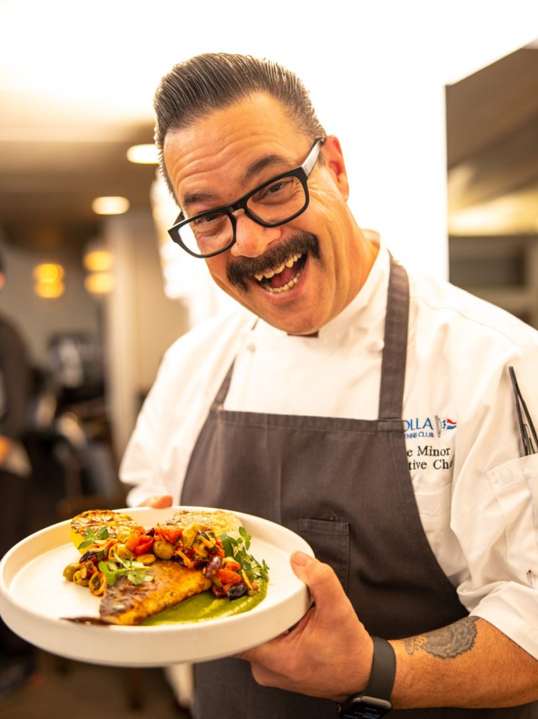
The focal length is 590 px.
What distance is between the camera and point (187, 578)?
0.65m

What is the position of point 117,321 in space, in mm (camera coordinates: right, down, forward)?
(-256, -65, 1003)

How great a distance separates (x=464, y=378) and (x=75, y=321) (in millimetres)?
634

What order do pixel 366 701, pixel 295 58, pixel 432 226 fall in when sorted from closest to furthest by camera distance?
1. pixel 366 701
2. pixel 295 58
3. pixel 432 226

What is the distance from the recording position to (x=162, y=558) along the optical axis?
69 cm

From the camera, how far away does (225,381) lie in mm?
992

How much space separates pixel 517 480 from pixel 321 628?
0.97ft

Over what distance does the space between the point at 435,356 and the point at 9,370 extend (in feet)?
2.05

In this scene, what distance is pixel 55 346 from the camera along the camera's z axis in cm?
101

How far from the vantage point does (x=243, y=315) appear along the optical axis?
1.03 metres

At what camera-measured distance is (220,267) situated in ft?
2.65

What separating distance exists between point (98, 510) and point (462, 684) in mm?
503

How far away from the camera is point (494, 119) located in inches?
39.6

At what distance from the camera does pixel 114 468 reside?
3.48 feet

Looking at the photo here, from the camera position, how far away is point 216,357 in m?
1.02

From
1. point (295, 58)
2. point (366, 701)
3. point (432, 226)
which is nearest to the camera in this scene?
point (366, 701)

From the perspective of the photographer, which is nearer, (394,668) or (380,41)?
(394,668)

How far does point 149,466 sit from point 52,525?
12.8 inches

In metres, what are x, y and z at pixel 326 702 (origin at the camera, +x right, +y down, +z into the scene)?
(0.08, 0.48, 0.83)

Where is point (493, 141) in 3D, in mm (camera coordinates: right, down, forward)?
(387, -375, 1021)

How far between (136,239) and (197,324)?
0.59ft

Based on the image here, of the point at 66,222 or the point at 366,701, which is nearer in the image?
the point at 366,701

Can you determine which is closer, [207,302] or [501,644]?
[501,644]
